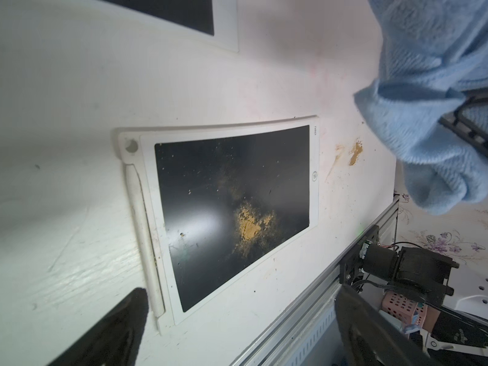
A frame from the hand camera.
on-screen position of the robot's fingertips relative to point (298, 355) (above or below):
Above
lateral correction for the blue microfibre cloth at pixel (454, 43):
Right
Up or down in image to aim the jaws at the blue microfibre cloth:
Up
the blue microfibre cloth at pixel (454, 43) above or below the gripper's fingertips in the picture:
Above
